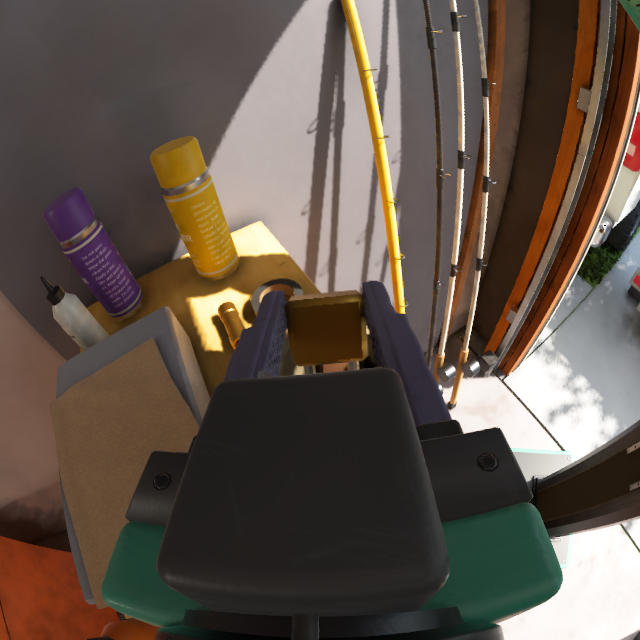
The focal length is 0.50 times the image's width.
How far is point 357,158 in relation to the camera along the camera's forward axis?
0.564m

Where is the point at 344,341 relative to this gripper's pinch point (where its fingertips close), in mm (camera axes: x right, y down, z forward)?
(10, 21, -8)

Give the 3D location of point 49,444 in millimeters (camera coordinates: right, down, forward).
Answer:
(-751, 346, 616)

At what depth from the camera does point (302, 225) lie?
0.612 meters

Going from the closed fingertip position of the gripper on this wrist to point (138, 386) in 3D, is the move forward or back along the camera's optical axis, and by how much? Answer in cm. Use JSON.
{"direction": "forward", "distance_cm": 8.9}

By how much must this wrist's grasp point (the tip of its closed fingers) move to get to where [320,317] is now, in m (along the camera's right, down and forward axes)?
(-0.002, 0.009, -0.012)

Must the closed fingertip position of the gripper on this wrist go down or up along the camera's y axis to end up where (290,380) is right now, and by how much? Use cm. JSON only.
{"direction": "down", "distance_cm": 2.0}

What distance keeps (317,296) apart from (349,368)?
0.142 ft

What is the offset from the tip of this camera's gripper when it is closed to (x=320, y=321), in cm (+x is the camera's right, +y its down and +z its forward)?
(-0.2, 1.1, -1.1)

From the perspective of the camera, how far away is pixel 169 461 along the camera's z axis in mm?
62

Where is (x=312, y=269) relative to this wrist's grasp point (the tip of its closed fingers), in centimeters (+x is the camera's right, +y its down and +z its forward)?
(-1.9, -10.2, 53.7)

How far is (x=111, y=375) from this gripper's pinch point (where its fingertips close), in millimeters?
242

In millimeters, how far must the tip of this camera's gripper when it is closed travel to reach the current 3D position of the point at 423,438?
107

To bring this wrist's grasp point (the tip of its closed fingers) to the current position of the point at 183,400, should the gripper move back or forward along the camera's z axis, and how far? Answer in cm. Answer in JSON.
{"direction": "forward", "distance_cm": 7.6}

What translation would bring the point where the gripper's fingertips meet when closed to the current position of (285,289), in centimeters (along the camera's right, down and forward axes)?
(-4.6, -2.8, 23.3)

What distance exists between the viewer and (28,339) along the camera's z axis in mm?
439

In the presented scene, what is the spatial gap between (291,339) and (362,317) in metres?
0.038

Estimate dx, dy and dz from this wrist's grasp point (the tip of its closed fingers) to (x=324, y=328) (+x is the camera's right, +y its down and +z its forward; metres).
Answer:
(0.000, 0.015, -0.010)

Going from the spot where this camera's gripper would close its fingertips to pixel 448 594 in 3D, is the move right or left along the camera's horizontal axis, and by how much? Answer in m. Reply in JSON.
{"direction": "right", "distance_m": 0.017}

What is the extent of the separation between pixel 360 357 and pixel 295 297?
0.149 ft
